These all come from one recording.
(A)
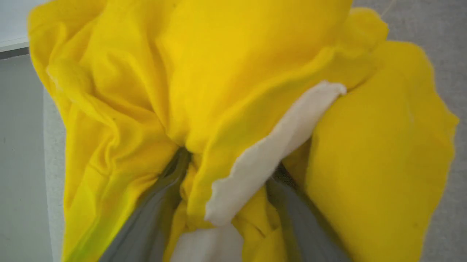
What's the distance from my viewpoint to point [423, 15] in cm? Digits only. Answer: 10.7
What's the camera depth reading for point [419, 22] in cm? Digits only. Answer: 10.7
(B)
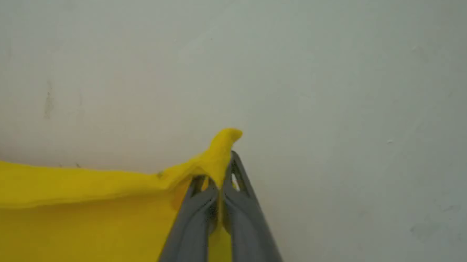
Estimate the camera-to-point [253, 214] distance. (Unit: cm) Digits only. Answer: 7.3
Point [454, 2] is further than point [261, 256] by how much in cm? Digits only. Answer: 6.2
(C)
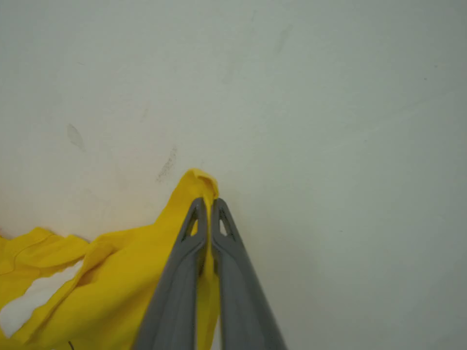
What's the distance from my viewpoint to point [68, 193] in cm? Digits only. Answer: 14.2
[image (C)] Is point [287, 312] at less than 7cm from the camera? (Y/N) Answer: N.
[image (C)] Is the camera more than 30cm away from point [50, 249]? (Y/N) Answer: N.
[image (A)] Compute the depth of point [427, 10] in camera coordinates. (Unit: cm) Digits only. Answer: 10.7
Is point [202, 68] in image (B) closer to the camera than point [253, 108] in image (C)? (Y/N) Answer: N.
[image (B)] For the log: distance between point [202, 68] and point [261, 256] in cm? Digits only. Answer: 9.9
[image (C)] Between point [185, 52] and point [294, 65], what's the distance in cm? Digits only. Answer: 4.7
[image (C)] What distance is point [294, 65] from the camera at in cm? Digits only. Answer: 10.2
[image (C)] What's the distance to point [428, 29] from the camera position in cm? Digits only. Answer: 9.3
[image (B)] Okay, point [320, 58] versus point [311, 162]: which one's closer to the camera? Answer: point [320, 58]
